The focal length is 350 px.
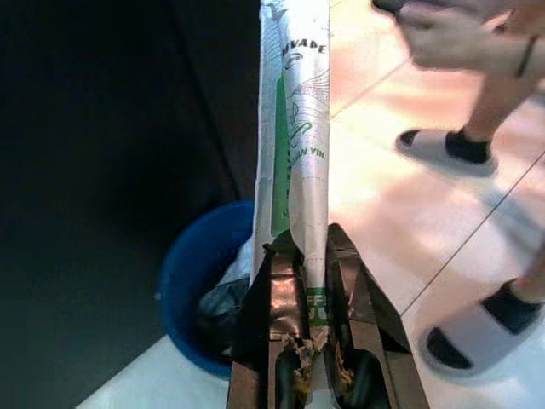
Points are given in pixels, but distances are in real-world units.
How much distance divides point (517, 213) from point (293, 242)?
95.1 cm

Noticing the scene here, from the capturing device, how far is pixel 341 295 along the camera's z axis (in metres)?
0.072

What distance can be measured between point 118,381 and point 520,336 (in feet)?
2.602

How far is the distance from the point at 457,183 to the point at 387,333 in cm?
95.9

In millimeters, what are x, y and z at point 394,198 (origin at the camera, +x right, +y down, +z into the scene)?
(318, -3, 899)

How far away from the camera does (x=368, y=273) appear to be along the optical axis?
0.253ft

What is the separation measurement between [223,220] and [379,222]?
42.4 centimetres

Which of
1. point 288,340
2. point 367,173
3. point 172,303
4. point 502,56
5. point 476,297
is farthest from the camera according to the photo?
point 367,173

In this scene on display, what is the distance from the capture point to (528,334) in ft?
2.145

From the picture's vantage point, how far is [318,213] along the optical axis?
8.3 cm

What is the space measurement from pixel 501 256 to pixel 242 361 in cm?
87.9

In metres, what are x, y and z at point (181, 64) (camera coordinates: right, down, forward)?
(-0.123, -0.183, 0.463)

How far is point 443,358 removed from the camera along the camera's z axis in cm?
63.5

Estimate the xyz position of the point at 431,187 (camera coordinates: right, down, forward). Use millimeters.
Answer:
(418, -35, 908)

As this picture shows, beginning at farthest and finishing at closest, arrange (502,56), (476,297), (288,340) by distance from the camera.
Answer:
1. (476,297)
2. (502,56)
3. (288,340)

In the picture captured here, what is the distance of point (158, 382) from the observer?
69.6 centimetres

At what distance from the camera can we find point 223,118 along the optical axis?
0.565m

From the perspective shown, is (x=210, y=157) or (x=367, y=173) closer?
(x=210, y=157)

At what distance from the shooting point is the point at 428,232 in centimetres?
82.9

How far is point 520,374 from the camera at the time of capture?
2.036 feet

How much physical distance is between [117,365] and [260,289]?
31.26 inches

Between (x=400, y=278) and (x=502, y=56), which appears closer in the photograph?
(x=502, y=56)

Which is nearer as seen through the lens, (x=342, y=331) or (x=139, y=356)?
(x=342, y=331)
